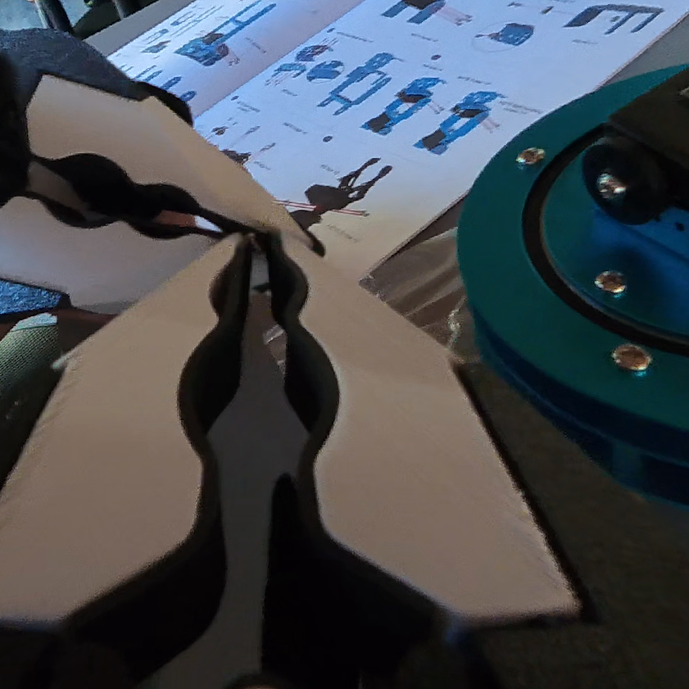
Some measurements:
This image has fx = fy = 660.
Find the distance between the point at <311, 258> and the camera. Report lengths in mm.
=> Roughly 120 mm.
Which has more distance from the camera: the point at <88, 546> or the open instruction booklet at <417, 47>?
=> The open instruction booklet at <417, 47>.
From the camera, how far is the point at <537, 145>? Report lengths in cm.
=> Roughly 18 cm.
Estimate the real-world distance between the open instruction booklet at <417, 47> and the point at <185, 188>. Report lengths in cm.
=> Roughly 29 cm.
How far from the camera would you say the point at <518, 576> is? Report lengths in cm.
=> Roughly 7 cm.
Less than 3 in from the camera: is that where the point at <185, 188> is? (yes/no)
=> No.
